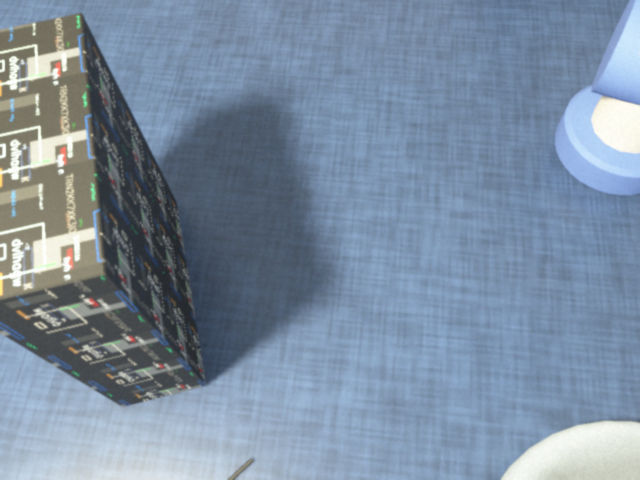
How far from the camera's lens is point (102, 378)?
1.247 feet

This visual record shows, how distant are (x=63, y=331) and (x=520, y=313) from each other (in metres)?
0.329

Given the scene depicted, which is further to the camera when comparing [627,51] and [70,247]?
[627,51]

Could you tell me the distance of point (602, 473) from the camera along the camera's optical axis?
0.404 meters

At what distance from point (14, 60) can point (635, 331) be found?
457 millimetres

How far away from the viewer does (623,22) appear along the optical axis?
16.88 inches

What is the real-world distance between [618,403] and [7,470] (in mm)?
442

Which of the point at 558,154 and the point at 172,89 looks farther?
the point at 172,89

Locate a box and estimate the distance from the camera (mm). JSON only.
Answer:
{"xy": [88, 224], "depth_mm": 275}

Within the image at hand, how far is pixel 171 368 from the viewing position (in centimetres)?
39.6

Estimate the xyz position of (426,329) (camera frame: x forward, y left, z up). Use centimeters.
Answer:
(46.4, -8.2, -6.9)

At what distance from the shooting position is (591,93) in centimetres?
51.6

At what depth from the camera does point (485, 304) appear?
47.1 centimetres

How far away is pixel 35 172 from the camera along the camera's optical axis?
11.38 inches

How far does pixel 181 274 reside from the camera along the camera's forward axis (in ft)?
1.507

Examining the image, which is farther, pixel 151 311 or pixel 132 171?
pixel 132 171

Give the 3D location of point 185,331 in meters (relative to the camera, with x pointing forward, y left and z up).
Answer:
(0.419, 0.094, -0.064)

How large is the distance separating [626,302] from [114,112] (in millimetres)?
397
